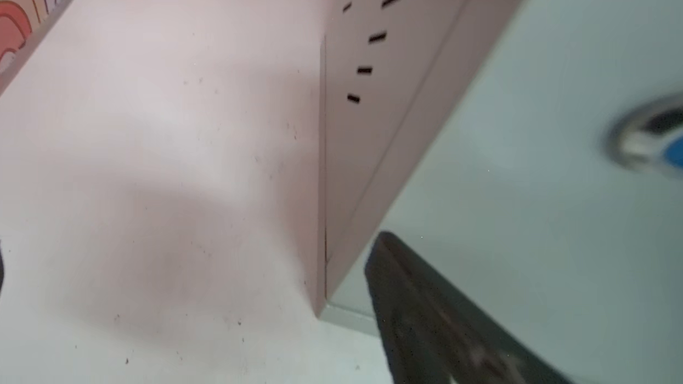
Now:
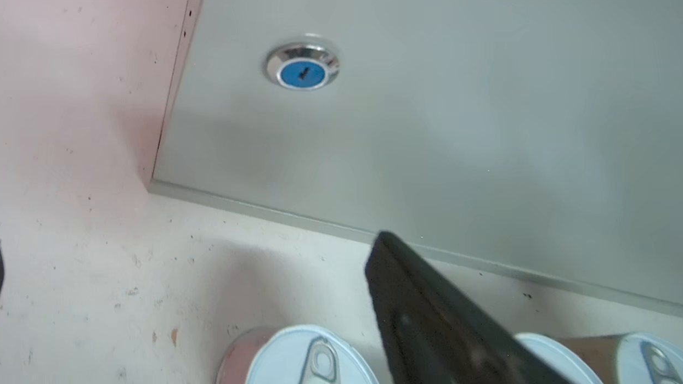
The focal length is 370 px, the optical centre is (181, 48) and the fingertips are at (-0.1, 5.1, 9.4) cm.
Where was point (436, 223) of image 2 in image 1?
out of view
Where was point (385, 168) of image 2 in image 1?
out of view
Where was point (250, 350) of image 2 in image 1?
out of view
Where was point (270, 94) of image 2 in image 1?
[613, 184]
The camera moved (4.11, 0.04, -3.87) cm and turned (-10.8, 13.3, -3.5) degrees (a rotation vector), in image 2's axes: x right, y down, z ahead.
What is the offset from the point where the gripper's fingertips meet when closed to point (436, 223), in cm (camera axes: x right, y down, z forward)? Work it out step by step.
Match in image 1: out of view, so can't triangulate
Depth ≈ 23.5 cm
Right of the camera ≈ 16.2 cm
Down from the camera ≈ 10.4 cm
Offset = (right, down, depth) - fingertips = (16.2, 10.4, 23.5) - (-0.1, 5.1, 9.4) = (16.3, 5.3, 14.1) cm
Between the fingers? no
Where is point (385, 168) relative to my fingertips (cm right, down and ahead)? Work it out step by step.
Match in image 1: out of view, so can't triangulate
Depth ≈ 19.2 cm
Right of the camera ≈ 10.6 cm
Down from the camera ≈ 5.8 cm
Offset = (right, down, depth) - fingertips = (10.6, 5.8, 19.2) - (-0.1, 5.1, 9.4) = (10.7, 0.7, 9.8) cm
Between the fingers? no
